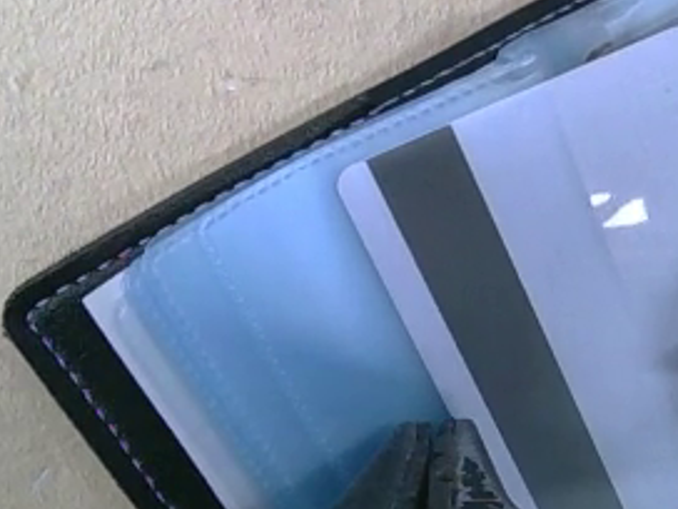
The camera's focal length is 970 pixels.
Depth reading at the spot at (x=93, y=88) (inches)?
5.3 inches

In this picture, how far from the camera is the spot at (x=310, y=300) (inches)?
5.5 inches

distance the spot at (x=437, y=245) and the spot at (x=405, y=83)
Use inches.
0.9 inches

How far do you reckon the spot at (x=649, y=350) is from the spot at (x=574, y=155) (inches)?
1.3 inches

Can you tell how far the spot at (x=405, y=83) is from the camera (inches)?
5.6 inches

Please tell me the depth of the spot at (x=649, y=350) as seen from the camera. Use inches.
5.7 inches

how far between the spot at (x=621, y=363) and the spot at (x=93, y=88)
Use inches.
3.3 inches

what is distance of the spot at (x=621, y=363) to the camera
Use inches.
5.7 inches

